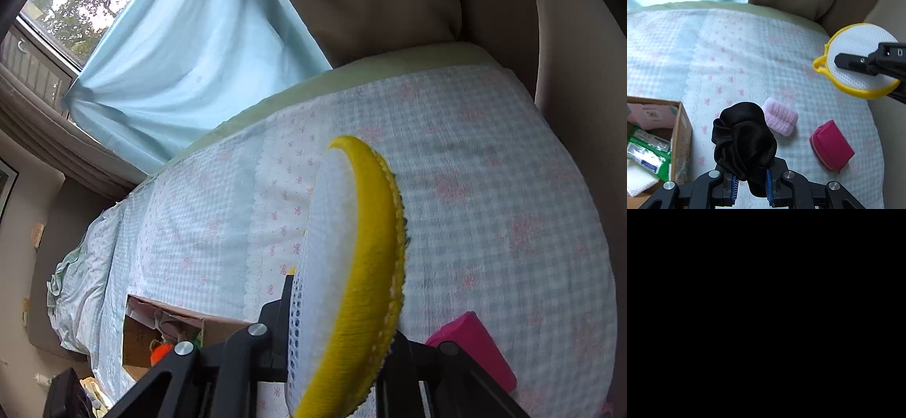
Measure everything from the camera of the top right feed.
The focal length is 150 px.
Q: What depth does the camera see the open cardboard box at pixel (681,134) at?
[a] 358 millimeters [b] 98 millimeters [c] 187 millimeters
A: [c] 187 millimeters
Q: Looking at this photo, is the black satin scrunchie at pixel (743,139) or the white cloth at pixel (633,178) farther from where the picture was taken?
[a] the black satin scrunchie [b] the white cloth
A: [b] the white cloth
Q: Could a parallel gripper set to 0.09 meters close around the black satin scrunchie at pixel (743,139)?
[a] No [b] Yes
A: [b] Yes
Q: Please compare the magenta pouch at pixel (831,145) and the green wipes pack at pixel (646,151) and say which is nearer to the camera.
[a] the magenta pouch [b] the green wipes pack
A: [b] the green wipes pack
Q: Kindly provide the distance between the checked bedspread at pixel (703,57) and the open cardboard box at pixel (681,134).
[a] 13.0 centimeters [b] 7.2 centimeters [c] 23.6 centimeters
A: [c] 23.6 centimeters
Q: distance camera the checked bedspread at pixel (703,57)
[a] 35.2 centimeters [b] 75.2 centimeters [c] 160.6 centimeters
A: [a] 35.2 centimeters
